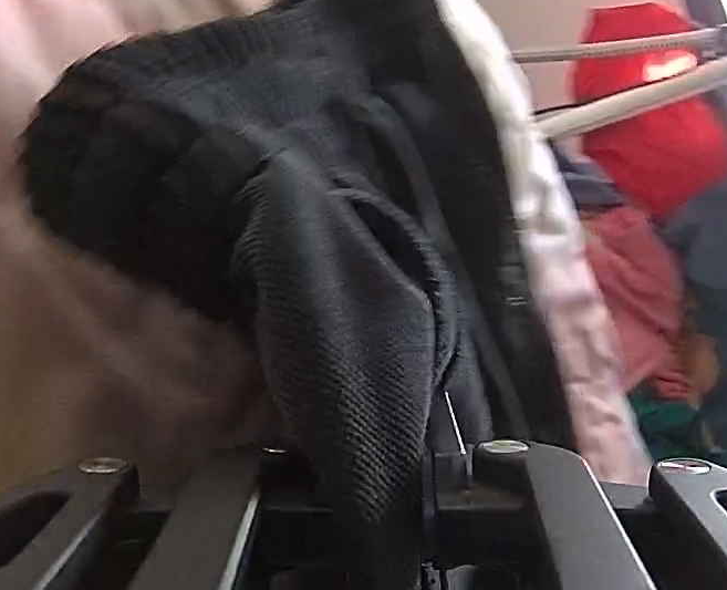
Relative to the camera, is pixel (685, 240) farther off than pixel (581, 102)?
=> Yes
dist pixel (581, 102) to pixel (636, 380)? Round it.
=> Roughly 0.6 m
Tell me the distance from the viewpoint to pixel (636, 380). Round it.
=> Roughly 1.6 m
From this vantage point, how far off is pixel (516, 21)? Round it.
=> Roughly 1.8 m
